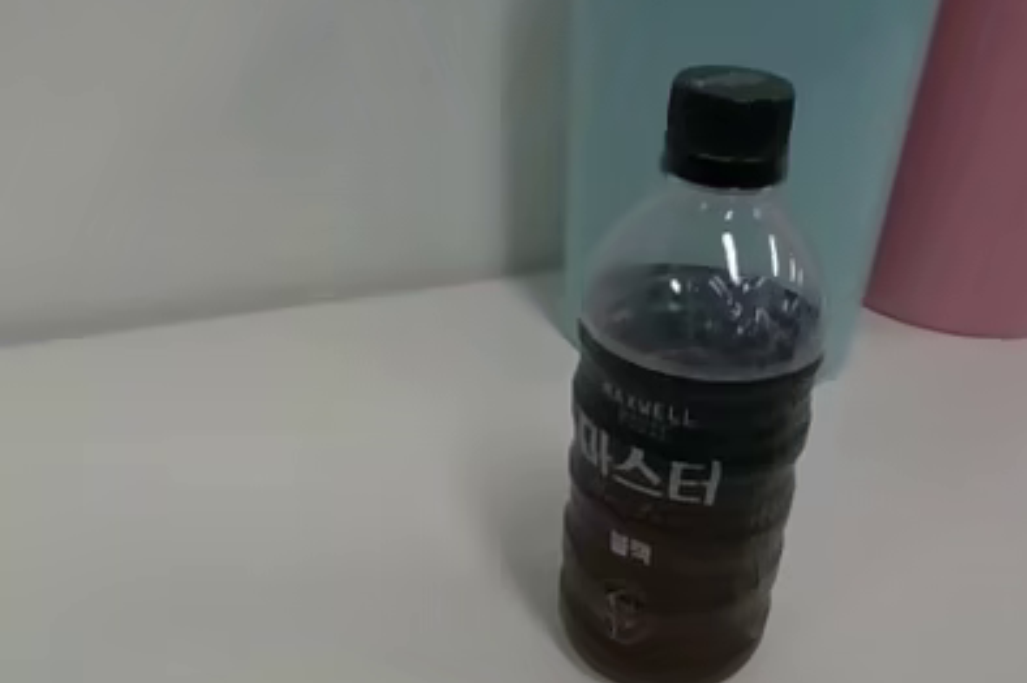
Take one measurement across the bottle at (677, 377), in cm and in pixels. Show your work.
True size ≈ 6.1 cm
Edge pixels: (581, 369), (809, 388)
Size in pixels = √((809 − 581)² + (388 − 369)²) = 229 px
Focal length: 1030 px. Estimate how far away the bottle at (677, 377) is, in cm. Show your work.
Distance from the camera = focal length × true size / size in pixels = 1030 × 6.1 / 229 = 27.4 cm
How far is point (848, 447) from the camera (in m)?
0.455
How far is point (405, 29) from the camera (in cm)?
47.4
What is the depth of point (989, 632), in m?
0.357
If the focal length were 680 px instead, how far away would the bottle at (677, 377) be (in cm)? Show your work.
Distance from the camera = focal length × true size / size in pixels = 680 × 6.1 / 229 = 18.1 cm
